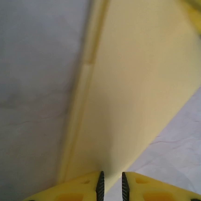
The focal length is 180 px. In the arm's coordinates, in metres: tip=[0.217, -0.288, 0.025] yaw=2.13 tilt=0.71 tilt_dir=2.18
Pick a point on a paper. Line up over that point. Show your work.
Paper: at (151, 83)
Going straight down, the gripper lands at: (105, 175)
Offset right in the picture ≈ 0.029 m
Offset up in the picture ≈ 0.044 m
Picture right, in the arm's axes = (cos(yaw), sin(yaw)) = (cos(2.13), sin(2.13)) = (-0.531, 0.848)
Picture up, in the arm's axes = (-sin(yaw), cos(yaw)) = (-0.848, -0.531)
Move = offset right × picture right + offset up × picture up = 0.029 × (-0.531, 0.848) + 0.044 × (-0.848, -0.531) = (-0.053, 0.001) m
New position = tip + move = (0.217, -0.288) + (-0.053, 0.001) = (0.164, -0.287) m
Distance to move = √((-0.053)² + 0.001²) = 0.053 m
Lined up before moving (within 0.02 m)? 0.053 ≥ 0.02, so no
